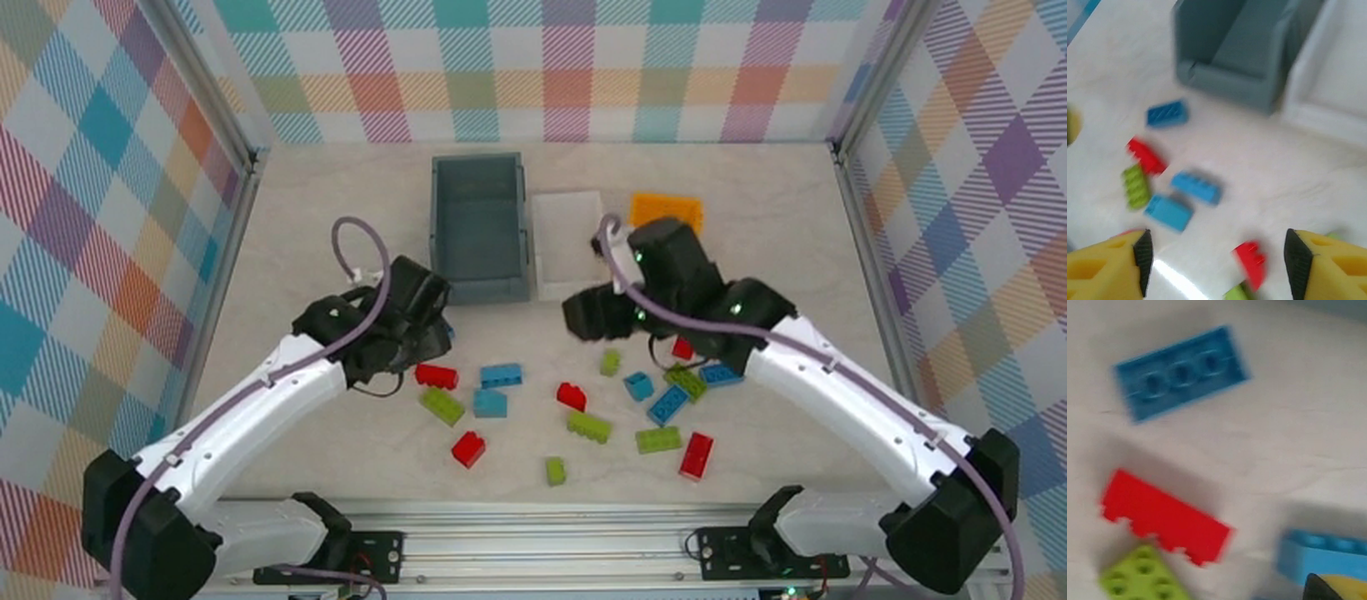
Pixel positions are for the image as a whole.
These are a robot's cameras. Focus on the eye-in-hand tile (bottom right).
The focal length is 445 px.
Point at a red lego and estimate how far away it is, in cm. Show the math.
Position in the image: (1165, 518)
Edge pixels: (1105, 489), (1223, 551)
Size in pixels = sqrt((1223 - 1105)**2 + (551 - 489)**2) = 133 px
Actual size ~ 6.4 cm
Distance from the camera = focal length * actual size / size in pixels = 445 * 6.4 / 133 = 21.4 cm
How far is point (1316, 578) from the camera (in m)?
0.09
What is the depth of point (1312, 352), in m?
0.26
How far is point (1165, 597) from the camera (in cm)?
21.9
